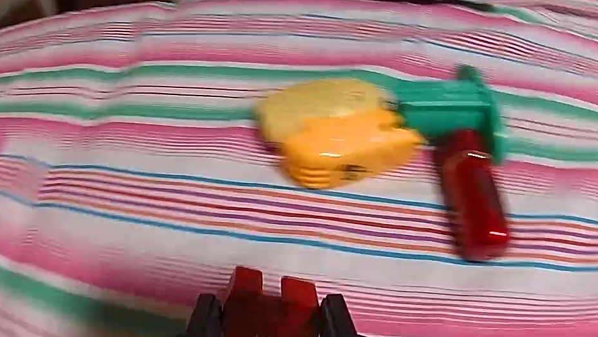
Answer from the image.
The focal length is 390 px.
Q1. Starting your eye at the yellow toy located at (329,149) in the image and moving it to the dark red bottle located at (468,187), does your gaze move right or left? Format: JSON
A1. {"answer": "right"}

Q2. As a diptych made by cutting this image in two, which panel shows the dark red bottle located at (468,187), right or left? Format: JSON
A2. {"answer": "right"}

